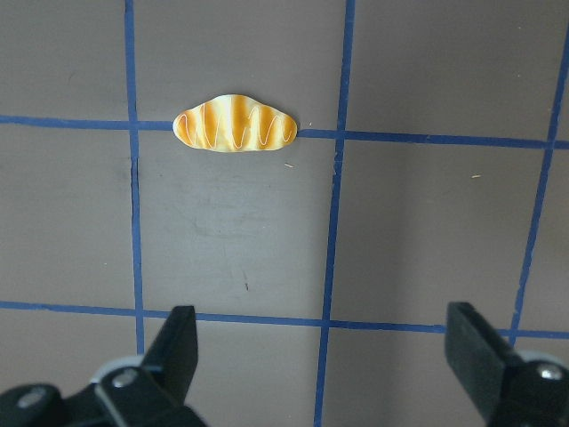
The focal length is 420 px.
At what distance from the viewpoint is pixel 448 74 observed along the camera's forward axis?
45.4cm

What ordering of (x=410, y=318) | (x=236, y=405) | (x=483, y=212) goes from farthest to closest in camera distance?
(x=236, y=405)
(x=410, y=318)
(x=483, y=212)

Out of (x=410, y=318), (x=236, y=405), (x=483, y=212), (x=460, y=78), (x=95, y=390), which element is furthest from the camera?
(x=236, y=405)

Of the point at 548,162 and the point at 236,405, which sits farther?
the point at 236,405

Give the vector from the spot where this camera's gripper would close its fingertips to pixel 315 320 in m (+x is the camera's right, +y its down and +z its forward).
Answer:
(0.018, 0.100, 0.371)

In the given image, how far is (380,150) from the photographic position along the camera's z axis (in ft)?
1.56

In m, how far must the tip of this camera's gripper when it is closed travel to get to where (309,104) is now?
0.35

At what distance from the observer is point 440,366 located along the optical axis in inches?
21.29

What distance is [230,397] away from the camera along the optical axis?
1.840 ft

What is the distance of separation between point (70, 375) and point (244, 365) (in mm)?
238

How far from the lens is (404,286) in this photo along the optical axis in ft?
1.69

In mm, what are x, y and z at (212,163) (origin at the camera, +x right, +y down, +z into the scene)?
(-93, -57, 485)

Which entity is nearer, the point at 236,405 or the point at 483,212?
the point at 483,212

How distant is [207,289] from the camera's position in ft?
1.72

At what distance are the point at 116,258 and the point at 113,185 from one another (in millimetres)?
92

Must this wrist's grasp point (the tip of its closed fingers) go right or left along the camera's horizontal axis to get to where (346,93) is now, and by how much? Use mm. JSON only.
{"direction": "right", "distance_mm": 49}

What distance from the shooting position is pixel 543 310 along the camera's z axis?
518 millimetres

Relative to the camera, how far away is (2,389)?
0.57 meters

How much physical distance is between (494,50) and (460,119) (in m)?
0.08

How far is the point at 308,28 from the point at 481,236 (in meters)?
0.31

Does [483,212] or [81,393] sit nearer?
[81,393]

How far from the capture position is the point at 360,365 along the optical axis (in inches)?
21.41

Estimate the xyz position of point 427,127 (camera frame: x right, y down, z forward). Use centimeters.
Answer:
(15.2, -9.5, 46.9)

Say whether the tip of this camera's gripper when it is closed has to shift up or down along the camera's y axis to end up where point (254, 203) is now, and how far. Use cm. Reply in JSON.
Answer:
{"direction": "up", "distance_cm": 4.9}

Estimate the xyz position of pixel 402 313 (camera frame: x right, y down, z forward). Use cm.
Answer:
(13.9, 12.8, 52.5)

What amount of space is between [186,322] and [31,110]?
46.3 centimetres

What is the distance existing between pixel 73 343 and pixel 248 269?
258 mm
